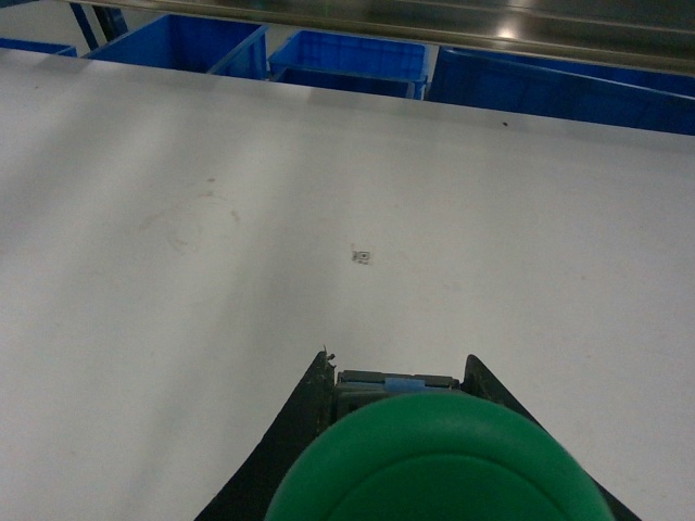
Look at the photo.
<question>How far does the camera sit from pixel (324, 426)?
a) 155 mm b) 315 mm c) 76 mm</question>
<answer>c)</answer>
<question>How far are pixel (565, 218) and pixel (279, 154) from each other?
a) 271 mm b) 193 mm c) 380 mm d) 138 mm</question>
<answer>a)</answer>
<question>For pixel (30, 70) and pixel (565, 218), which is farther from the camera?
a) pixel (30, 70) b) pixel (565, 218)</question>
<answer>a)</answer>
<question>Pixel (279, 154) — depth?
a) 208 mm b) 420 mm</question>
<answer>b)</answer>
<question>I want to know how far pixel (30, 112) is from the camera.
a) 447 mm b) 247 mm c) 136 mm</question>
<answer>a)</answer>
